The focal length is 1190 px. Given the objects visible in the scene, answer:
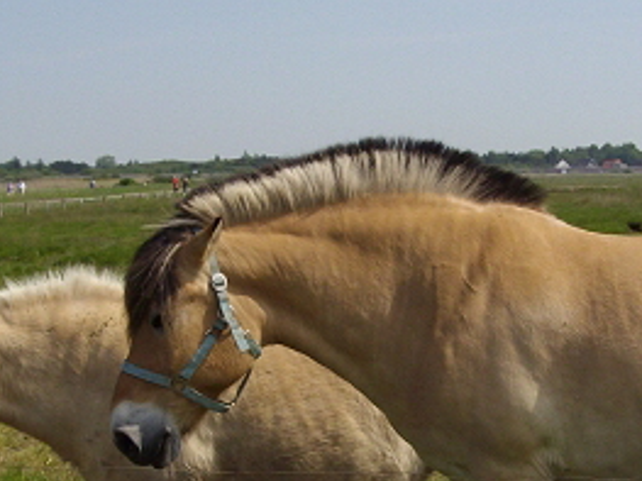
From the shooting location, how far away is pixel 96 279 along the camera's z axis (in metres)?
6.48

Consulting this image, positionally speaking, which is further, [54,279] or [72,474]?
[72,474]

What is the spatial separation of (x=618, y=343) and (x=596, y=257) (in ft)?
1.37

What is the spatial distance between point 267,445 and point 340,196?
5.03 feet

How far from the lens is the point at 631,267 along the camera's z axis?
491 centimetres

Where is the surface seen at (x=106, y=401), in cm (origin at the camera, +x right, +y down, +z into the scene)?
(-107, 81, 608)

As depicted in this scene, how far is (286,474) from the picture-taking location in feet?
19.6

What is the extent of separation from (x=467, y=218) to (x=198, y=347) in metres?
1.26

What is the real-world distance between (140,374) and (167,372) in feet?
0.37

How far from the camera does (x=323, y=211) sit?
5.18m

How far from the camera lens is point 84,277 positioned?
647 centimetres

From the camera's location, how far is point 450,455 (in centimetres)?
489

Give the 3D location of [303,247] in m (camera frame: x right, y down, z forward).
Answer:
(-0.07, 0.03, 5.06)

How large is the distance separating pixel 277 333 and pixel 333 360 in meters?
0.27

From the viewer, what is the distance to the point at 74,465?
622 centimetres

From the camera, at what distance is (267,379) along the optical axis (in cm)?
623

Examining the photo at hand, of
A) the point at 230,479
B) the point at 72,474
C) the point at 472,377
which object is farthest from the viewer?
the point at 72,474

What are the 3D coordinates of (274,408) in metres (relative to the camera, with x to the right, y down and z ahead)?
(-0.23, 0.87, 6.11)

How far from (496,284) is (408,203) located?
578mm

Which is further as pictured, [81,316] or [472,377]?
[81,316]

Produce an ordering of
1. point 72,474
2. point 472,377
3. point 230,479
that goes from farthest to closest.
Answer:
point 72,474
point 230,479
point 472,377

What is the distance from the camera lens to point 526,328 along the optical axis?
4.77 meters

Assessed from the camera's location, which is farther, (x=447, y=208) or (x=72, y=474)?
(x=72, y=474)
